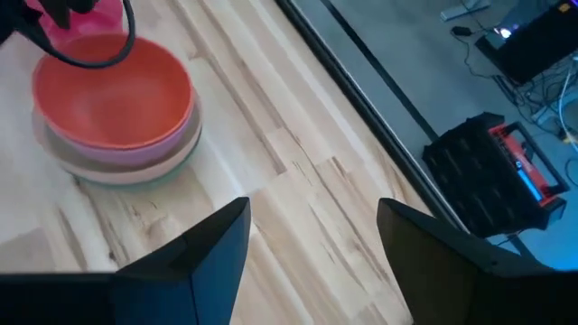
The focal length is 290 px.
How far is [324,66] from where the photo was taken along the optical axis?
57.0cm

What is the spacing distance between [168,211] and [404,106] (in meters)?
1.631

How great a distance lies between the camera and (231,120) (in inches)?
18.44

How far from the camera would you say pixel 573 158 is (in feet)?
6.338

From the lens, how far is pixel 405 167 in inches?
20.30

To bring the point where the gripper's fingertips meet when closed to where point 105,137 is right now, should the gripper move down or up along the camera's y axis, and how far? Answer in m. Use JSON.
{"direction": "up", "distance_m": 0.048}

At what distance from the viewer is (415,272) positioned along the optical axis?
3.21 inches

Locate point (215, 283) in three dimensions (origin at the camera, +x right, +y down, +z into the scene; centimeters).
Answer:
(-1.7, 2.9, 6.9)

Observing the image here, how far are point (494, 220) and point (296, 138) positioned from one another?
1286 millimetres

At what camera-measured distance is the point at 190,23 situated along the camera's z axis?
527 mm

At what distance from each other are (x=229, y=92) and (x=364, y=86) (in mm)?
1375

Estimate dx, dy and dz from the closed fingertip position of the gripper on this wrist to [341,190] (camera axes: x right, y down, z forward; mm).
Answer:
(75, 27, 361)

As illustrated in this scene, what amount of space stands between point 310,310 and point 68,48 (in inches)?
16.75

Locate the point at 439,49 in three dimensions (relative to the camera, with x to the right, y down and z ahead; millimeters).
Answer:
(1063, -796, 2049)

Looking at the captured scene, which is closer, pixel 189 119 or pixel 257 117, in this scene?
pixel 189 119

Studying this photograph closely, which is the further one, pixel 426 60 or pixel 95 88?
pixel 426 60

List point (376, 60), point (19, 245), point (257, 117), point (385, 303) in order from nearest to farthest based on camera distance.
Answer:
point (19, 245)
point (385, 303)
point (257, 117)
point (376, 60)

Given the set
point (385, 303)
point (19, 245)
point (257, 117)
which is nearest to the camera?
point (19, 245)

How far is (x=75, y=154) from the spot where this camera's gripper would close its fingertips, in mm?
306

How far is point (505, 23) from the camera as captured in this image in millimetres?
2099

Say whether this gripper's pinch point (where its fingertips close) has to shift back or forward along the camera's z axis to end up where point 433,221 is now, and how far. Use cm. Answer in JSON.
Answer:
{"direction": "back", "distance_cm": 2.6}

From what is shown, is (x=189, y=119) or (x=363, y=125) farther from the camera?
(x=363, y=125)

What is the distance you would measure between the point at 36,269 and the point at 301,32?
554 mm

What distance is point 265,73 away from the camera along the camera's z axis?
1.725 feet

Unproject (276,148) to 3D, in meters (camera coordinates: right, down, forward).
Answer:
(-0.018, -0.022, 0.470)

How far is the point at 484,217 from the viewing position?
53.66 inches

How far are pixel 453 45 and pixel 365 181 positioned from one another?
2131mm
